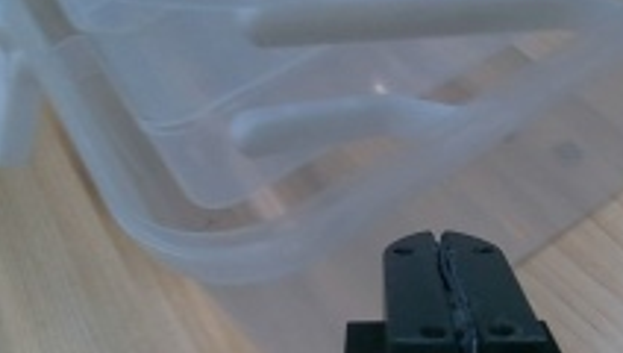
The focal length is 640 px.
camera-to-point (427, 295) distance (centimetres): 9
point (398, 307) camera distance (centimetres): 8
lens-to-point (63, 110) distance (centimetres): 18
viewer distance to point (512, 201) (centimetres): 20
depth to point (145, 225) (centimetres): 15
point (442, 130) vs point (168, 330) nearer: point (442, 130)
dist point (168, 330) to point (145, 225) (centimetres): 11
